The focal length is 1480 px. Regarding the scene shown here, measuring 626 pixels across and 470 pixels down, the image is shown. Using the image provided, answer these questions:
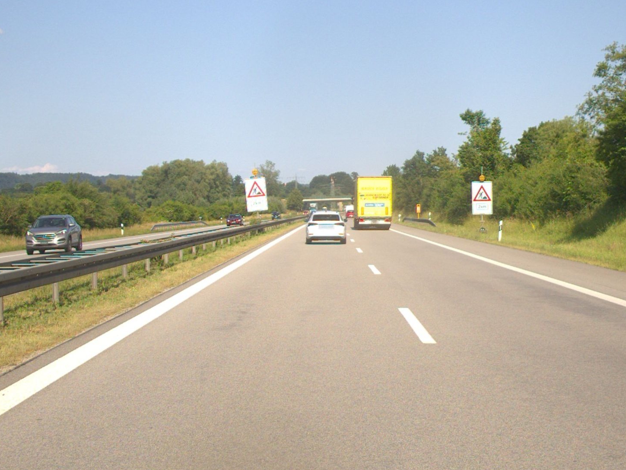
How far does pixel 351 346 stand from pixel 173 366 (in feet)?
8.66

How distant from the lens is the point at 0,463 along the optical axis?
28.9 feet

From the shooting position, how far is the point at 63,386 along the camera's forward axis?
12.5m

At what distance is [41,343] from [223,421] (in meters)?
6.07

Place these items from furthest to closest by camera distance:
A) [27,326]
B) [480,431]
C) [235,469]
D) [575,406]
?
[27,326] > [575,406] > [480,431] > [235,469]

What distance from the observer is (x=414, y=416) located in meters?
10.9

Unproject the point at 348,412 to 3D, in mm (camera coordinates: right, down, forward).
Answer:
(267, 1315, 11042)

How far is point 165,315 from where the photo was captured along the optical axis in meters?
20.5

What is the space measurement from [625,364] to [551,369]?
3.05 ft

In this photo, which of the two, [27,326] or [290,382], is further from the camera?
[27,326]

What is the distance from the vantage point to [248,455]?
9.15 m

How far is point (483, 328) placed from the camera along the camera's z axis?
18.5m

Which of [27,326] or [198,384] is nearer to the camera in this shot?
[198,384]

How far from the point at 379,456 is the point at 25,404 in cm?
350

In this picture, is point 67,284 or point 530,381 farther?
point 67,284

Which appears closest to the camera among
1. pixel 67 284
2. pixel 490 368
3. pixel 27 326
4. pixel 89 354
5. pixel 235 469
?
pixel 235 469

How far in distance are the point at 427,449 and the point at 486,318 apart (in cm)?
1111

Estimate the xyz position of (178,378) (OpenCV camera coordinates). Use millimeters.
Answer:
(-1195, 1260, 13179)

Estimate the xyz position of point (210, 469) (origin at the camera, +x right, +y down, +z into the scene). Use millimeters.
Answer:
(-599, 1365, 8699)

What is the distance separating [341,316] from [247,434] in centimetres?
1066

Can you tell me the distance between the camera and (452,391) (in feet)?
40.1

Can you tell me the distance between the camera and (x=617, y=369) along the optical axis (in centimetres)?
1393

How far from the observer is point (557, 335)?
17693 mm
